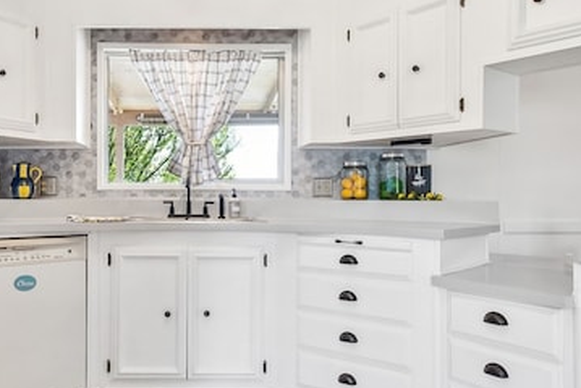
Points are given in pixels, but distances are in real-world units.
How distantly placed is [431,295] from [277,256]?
0.72 m

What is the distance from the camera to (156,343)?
231 cm

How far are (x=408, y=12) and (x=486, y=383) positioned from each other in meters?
1.73

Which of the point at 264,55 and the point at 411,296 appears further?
the point at 264,55

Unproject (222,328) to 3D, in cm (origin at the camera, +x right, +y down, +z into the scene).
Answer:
(-36, 69, 239)

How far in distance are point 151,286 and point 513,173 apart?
6.74 feet

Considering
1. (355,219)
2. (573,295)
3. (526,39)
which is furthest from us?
(355,219)

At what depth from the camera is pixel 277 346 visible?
7.99 feet

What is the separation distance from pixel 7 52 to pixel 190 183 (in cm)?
124

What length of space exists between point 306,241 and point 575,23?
4.53 feet

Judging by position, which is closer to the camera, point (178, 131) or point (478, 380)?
point (478, 380)

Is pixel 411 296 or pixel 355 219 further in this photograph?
pixel 355 219

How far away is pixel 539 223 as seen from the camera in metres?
2.88

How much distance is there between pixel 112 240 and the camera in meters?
2.27

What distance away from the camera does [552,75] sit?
9.47 feet

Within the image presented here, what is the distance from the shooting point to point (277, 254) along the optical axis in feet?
8.02

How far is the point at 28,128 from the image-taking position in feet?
7.75

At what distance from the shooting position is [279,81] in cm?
313

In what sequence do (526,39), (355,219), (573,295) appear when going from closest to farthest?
(573,295)
(526,39)
(355,219)

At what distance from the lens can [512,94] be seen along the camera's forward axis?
2.48 metres

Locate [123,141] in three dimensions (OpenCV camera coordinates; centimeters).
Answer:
(-109, -34, 294)

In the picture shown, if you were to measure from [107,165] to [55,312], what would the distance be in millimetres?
1085

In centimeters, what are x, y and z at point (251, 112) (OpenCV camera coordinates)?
(-27, -53, 311)
